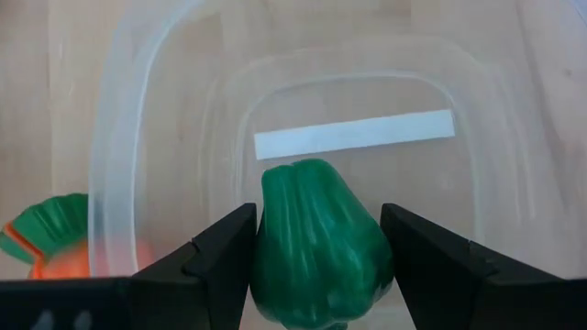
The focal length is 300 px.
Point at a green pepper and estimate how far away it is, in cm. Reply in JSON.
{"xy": [323, 267], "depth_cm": 8.3}
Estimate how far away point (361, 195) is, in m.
0.130
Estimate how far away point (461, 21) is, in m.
0.132
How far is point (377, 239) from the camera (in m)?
0.088
